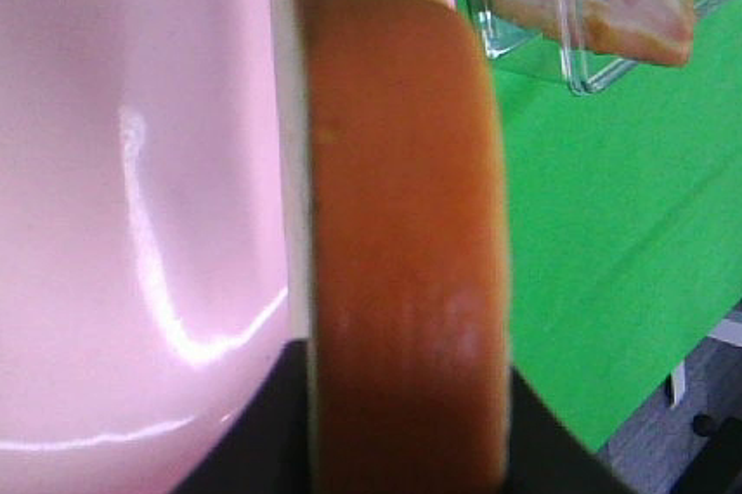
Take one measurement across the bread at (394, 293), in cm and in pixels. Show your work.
Real size ≈ 1.8 cm
Endpoints: (309, 300), (508, 285)
Size in the image = √((508 − 309)² + (300 − 285)²) = 200 px
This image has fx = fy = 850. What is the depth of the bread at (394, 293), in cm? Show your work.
Depth = focal length × real size / size in the image = 850 × 1.8 / 200 = 7.7 cm
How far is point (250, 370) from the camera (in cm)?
26.0
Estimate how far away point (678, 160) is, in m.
0.455
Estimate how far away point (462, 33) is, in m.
0.081
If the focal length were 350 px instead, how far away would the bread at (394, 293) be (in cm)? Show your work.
Depth = focal length × real size / size in the image = 350 × 1.8 / 200 = 3.1 cm
